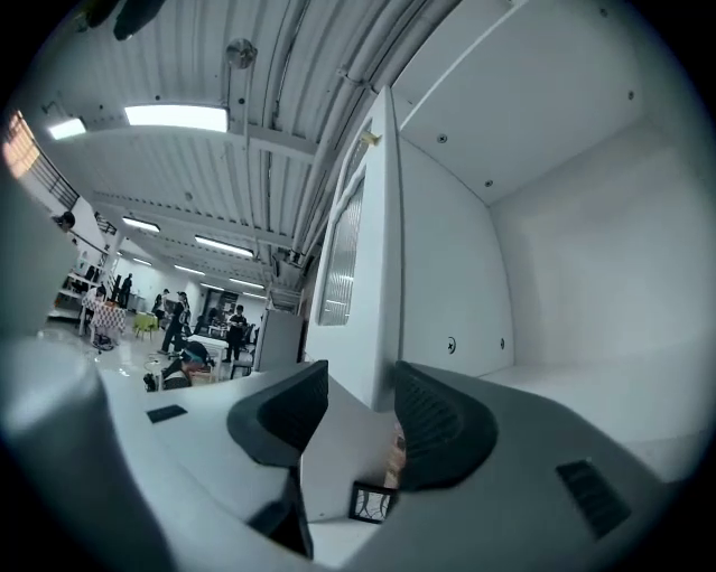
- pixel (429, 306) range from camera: 13cm
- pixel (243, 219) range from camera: 252cm
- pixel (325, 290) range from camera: 35cm
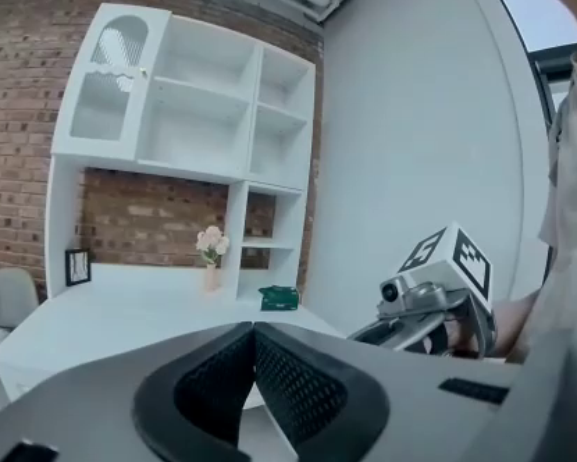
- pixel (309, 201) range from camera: 132cm
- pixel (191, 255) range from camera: 98cm
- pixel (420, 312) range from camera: 16cm
